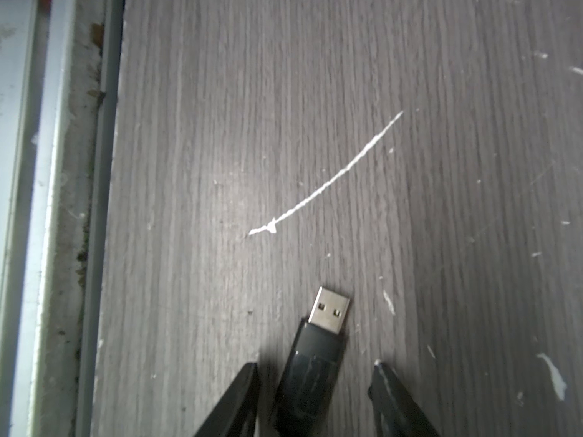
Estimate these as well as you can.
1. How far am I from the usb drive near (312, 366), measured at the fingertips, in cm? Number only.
0.7
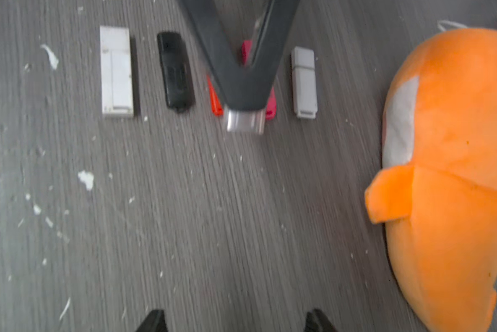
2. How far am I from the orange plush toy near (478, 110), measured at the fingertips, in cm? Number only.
17.6
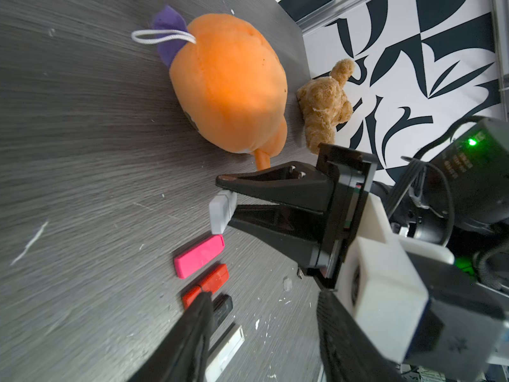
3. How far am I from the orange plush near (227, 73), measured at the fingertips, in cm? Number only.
14.7
